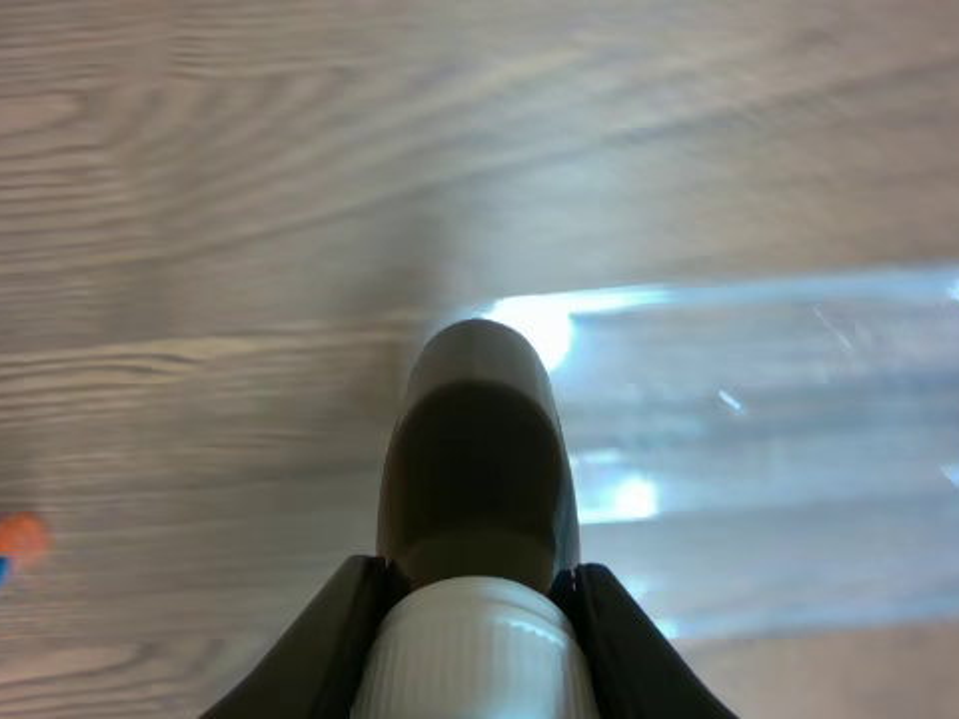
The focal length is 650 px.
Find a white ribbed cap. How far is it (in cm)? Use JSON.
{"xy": [474, 652], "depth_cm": 6.9}
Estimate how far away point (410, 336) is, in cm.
32.9
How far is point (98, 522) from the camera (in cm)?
33.4
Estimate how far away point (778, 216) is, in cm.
32.8
